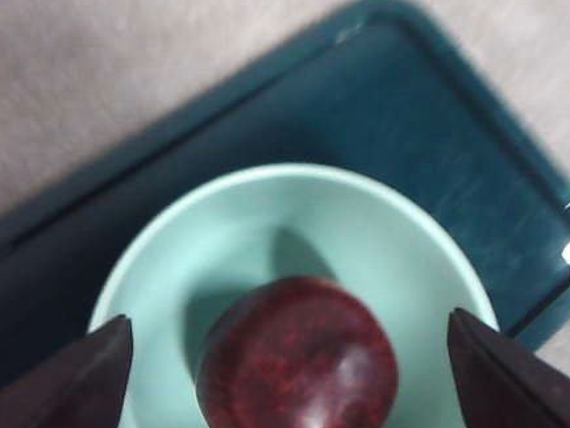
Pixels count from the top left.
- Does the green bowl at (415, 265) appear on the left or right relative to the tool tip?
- The green bowl at (415, 265)? right.
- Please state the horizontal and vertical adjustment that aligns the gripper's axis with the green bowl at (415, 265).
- Move 0.040 metres to the right and 0.025 metres down.
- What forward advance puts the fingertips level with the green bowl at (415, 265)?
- 0.074 metres or so.
